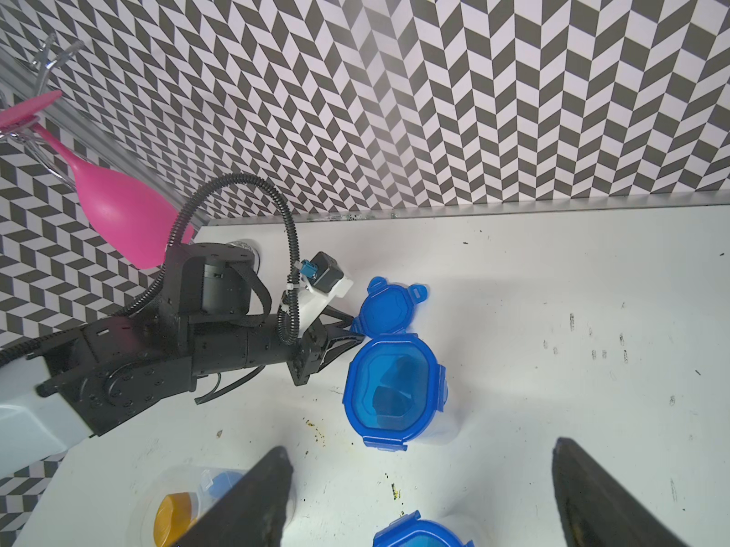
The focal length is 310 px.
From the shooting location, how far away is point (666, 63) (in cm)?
26.9

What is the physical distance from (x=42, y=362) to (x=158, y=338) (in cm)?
6.6

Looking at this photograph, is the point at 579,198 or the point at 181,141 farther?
the point at 181,141

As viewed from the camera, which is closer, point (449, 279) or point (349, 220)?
point (449, 279)

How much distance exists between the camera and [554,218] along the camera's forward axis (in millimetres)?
420

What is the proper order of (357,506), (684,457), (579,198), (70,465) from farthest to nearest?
1. (70,465)
2. (579,198)
3. (357,506)
4. (684,457)

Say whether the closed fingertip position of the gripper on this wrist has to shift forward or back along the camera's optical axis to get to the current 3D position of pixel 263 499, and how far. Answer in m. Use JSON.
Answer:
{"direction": "back", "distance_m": 0.018}

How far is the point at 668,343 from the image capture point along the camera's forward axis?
0.289 m

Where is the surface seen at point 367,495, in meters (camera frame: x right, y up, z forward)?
(0.004, -0.238, 0.342)

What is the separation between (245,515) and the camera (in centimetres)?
6.7

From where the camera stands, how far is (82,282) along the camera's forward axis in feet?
2.187

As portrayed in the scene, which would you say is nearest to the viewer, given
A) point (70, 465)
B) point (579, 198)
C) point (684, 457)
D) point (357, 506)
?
point (684, 457)

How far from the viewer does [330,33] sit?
0.372m

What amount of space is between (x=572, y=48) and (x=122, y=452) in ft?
2.614

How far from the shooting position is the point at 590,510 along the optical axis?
61 mm

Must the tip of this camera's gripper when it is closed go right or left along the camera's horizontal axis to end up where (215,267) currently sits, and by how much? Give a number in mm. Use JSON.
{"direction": "left", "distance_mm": 140}

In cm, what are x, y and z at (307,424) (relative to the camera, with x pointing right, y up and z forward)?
(-7.5, -19.1, 41.7)

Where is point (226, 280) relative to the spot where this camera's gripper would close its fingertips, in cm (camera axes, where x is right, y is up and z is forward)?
(-13.3, 4.7, 19.8)

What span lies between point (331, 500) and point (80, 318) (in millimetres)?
617

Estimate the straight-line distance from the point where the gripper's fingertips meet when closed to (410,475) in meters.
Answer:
0.291

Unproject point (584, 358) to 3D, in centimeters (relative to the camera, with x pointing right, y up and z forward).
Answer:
(25.0, -9.1, 31.5)

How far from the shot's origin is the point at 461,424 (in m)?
0.336

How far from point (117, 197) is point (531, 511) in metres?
0.546

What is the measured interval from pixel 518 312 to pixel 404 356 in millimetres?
198

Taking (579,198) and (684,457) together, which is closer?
(684,457)

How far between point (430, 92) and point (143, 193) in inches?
14.63

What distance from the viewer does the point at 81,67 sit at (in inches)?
21.63
